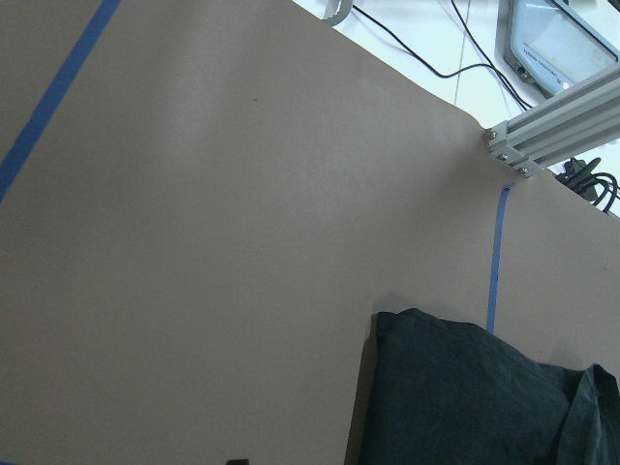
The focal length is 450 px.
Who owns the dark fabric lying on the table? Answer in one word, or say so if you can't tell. Unknown
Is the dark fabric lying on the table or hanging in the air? The dark fabric is lying on the table.
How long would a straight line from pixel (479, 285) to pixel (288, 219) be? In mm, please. 204 millimeters
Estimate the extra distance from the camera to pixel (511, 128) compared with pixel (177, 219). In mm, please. 160 millimeters
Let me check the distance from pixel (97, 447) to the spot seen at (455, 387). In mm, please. 261 millimeters
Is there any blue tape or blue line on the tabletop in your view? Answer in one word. Yes
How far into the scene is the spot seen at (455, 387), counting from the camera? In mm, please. 362 millimeters
